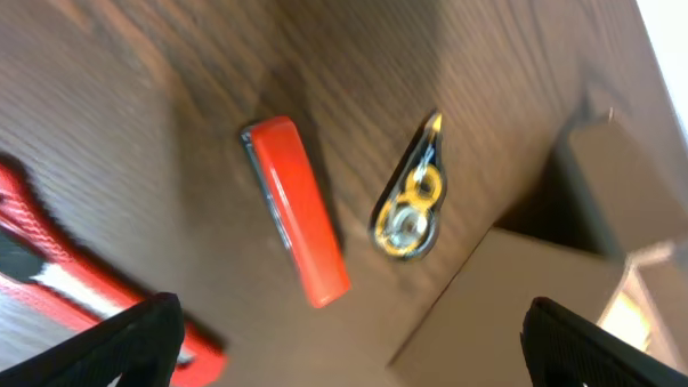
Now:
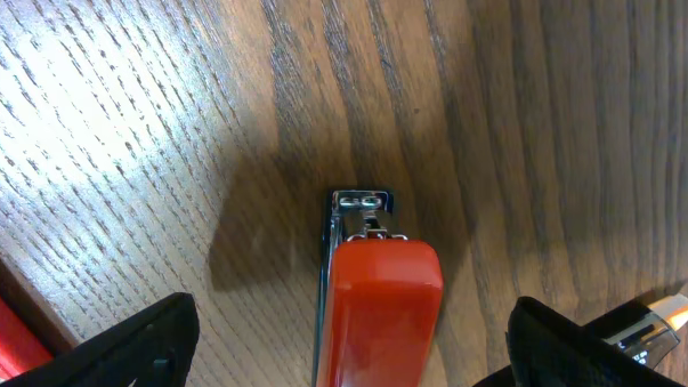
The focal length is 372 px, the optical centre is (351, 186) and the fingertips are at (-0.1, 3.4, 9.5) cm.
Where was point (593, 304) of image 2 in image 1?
[401, 139]
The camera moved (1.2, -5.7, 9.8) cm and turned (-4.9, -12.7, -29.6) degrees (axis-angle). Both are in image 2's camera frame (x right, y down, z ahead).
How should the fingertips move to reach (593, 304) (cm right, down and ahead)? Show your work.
In image 1: (401, 139)
Lens distortion: small
With the camera's turn undone = (401, 139) rotated by (4.9, 12.7, 29.6) degrees = (513, 159)
Shift in y = 159 − 304 = -145 px
Pixels from centre = 159 − 186 = -27 px
Depth = (focal length × move down − pixels from centre × move ahead) / shift = (372 × (-5.7) − (-27) × 9.8) / (-145) = (-2120.4 − (-264.6)) / (-145) = -1855.8 / (-145) = 12.8 cm
Right of the camera ≈ 8.5 cm
Down from the camera ≈ 4.1 cm
Offset = (right, down, depth) − fingertips = (8.5, 4.1, 12.8) − (-0.1, 3.4, 9.5) = (8.6, 0.7, 3.3) cm
Between the fingers? no
